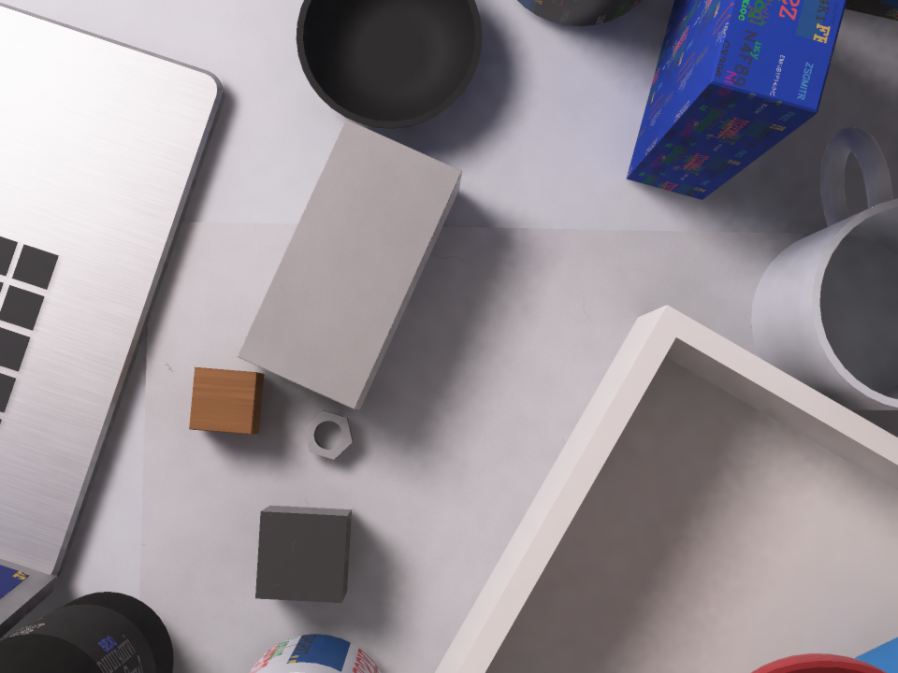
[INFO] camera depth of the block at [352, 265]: 57.2 centimetres
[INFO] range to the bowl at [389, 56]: 62.3 centimetres
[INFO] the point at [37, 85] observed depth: 61.1 centimetres
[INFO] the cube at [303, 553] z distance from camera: 57.7 centimetres
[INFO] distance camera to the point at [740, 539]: 61.4 centimetres
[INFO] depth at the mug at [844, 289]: 62.0 centimetres
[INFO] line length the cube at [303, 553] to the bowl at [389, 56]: 22.5 centimetres
